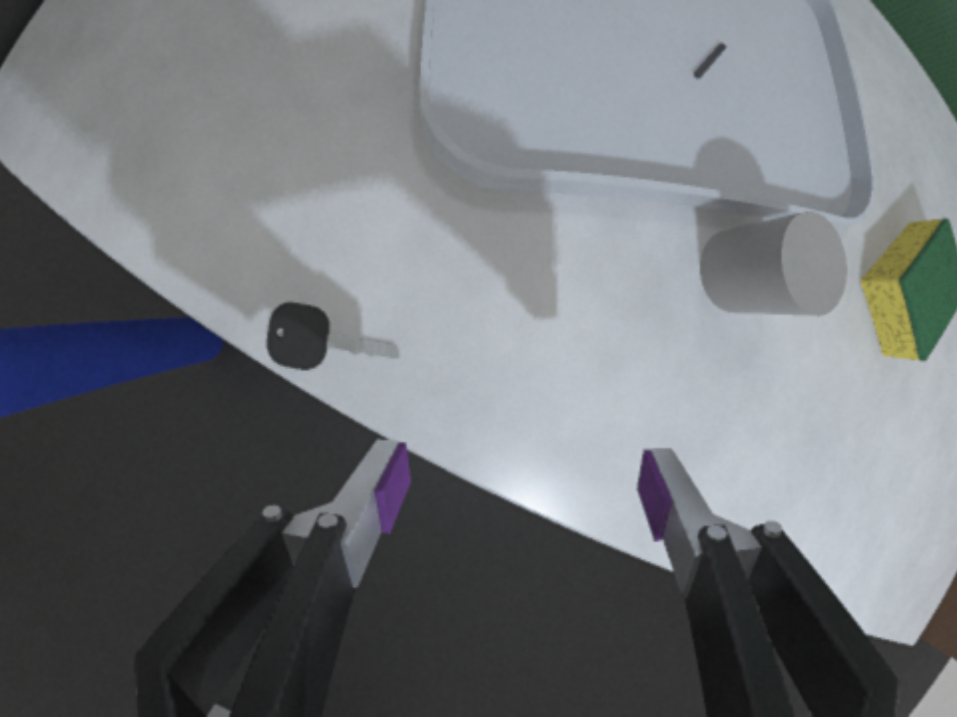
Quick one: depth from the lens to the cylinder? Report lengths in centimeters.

About 15.6 centimeters.

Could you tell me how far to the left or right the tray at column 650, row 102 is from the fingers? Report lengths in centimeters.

6.2 centimeters right.

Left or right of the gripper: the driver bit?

Right.

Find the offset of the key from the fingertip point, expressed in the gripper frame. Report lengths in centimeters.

9.0 centimeters left, 2.5 centimeters up, 5.3 centimeters forward.

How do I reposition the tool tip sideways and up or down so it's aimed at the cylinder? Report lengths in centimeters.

9.9 centimeters right, 5.8 centimeters up.

